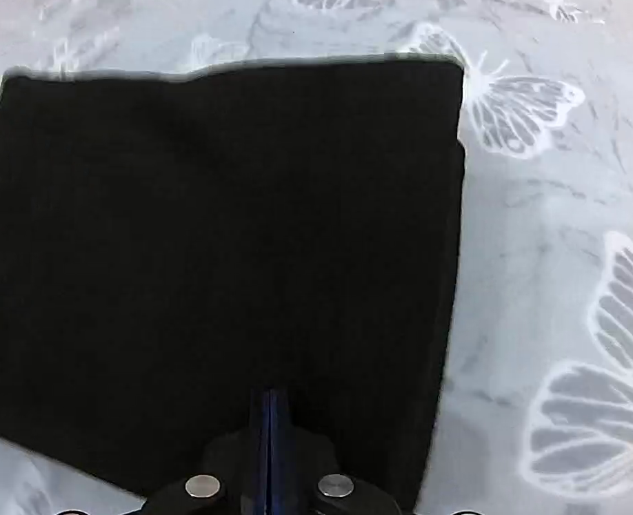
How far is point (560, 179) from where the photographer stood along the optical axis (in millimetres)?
176

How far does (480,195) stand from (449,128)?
0.033 m

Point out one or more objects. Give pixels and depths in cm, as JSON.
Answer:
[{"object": "pants", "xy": [204, 246], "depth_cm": 17.0}]

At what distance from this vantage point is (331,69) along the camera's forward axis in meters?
0.195

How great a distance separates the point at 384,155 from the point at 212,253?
0.080 meters

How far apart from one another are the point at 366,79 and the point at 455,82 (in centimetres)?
4.2

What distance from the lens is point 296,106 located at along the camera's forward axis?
0.617 ft

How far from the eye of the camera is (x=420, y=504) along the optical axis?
0.125 meters

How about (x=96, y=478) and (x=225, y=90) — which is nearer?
(x=96, y=478)

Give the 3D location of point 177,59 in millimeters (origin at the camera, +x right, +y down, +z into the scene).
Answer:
(-97, -147, 277)

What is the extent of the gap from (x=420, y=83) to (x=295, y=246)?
0.097m

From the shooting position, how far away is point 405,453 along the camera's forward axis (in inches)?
5.02

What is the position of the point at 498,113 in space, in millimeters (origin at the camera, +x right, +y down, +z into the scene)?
(96, -76, 201)

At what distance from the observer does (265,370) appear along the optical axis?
145 millimetres

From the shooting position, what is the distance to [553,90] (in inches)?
8.03

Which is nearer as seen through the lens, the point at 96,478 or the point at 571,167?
the point at 96,478

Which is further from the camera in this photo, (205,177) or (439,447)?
(205,177)

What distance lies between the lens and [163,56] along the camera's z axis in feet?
0.934
